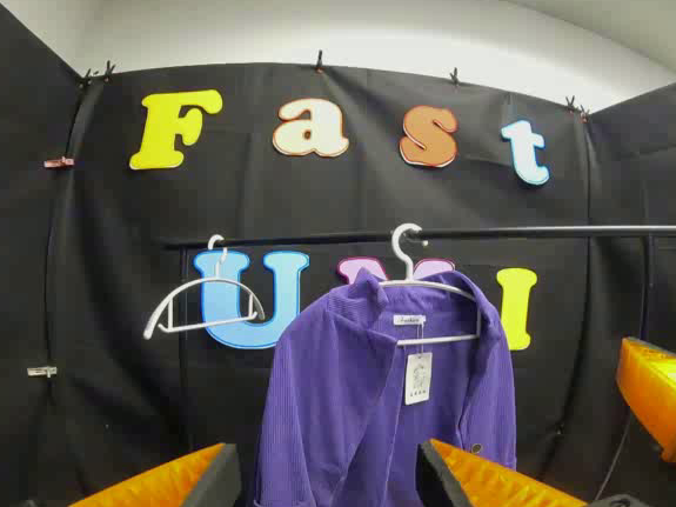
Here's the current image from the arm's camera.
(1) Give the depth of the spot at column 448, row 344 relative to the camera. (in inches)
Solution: Seen from the camera, the spot at column 448, row 344 lies at a depth of 23.4 inches.
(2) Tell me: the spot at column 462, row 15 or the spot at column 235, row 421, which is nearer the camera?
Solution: Of the spot at column 235, row 421 and the spot at column 462, row 15, the one nearer the lens is the spot at column 235, row 421.
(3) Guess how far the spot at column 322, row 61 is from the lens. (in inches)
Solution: From the viewpoint of this photo, the spot at column 322, row 61 is 46.0 inches away.
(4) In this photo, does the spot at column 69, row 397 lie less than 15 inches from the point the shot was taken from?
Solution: No.
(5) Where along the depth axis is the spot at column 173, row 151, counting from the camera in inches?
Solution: The z-distance from the camera to the spot at column 173, row 151 is 41.3 inches.
